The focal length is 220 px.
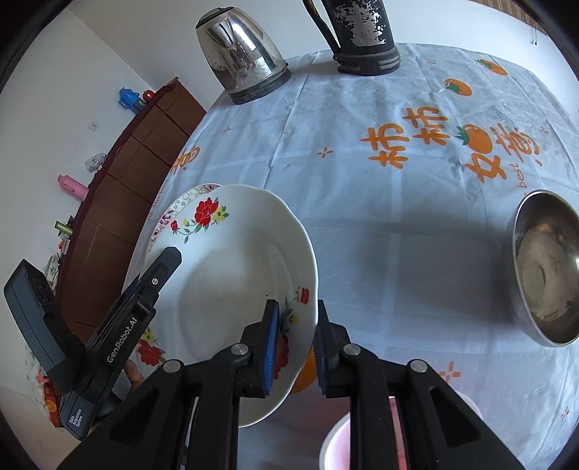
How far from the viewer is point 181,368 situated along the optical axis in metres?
0.064

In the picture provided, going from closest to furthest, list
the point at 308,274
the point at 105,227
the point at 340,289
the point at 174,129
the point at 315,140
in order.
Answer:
the point at 308,274, the point at 340,289, the point at 315,140, the point at 105,227, the point at 174,129

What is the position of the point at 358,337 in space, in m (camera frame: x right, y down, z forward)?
(0.057, 0.077, 0.175)

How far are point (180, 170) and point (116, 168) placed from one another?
156.4 centimetres

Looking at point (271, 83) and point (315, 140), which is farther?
point (271, 83)

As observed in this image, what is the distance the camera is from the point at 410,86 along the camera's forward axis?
0.258 meters

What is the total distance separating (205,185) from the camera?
0.276m

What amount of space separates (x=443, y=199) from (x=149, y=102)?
2.446 m

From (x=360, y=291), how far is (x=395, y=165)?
147 mm

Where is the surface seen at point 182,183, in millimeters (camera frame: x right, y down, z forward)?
(-210, -125, 378)

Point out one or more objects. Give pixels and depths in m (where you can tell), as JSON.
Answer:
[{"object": "steel bowl", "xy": [543, 268]}, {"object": "bench", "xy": [362, 224], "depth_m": 0.211}, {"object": "pink bowl", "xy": [337, 445]}]

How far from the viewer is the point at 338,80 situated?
0.328m

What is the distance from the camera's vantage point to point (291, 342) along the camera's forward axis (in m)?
0.107

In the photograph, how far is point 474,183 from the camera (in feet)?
0.570

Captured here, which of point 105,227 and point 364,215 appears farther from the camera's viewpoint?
point 105,227

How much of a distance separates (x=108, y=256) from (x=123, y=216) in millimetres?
365

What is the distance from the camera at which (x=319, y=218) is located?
0.764 feet

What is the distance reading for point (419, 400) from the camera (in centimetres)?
4.8
